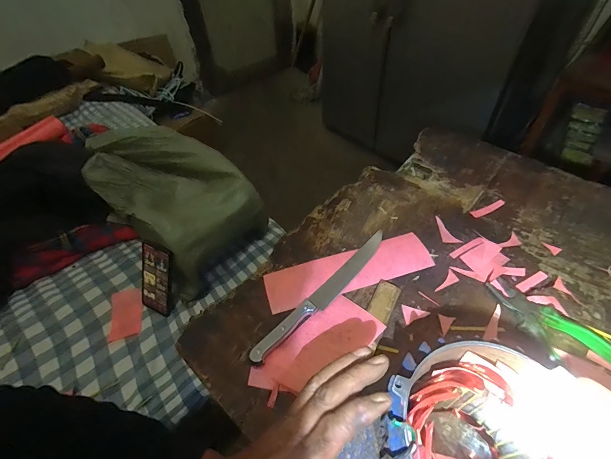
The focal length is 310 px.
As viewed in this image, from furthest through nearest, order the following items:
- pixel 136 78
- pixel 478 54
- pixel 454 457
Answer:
pixel 136 78
pixel 478 54
pixel 454 457

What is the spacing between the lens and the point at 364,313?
0.453 m

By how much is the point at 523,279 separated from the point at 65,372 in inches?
33.88

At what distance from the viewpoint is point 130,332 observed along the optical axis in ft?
2.226

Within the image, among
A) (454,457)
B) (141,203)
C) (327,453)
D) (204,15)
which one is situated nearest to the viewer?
(327,453)

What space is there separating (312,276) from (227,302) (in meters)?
0.138

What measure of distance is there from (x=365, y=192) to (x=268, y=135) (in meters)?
1.187

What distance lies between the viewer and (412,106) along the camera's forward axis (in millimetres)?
1482

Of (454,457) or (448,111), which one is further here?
(448,111)

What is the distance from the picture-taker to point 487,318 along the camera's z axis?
44.5 centimetres

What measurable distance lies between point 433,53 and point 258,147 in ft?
2.970

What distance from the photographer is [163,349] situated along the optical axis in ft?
2.118

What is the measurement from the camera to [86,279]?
0.765 meters

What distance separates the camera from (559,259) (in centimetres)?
50.2

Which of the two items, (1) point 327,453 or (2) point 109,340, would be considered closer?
(1) point 327,453

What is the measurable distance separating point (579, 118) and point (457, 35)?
1.832 ft

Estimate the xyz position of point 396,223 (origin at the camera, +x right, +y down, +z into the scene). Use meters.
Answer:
(0.165, -0.011, 0.570)

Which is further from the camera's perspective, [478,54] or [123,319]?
[478,54]

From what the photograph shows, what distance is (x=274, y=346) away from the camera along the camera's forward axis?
0.434 m

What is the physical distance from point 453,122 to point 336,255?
1243mm

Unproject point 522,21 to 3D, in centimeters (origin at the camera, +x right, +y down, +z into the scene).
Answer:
(79.9, -76.6, 115.7)

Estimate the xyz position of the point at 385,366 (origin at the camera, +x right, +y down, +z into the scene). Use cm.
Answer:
(6.6, 11.3, 26.0)

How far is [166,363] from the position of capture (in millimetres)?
630
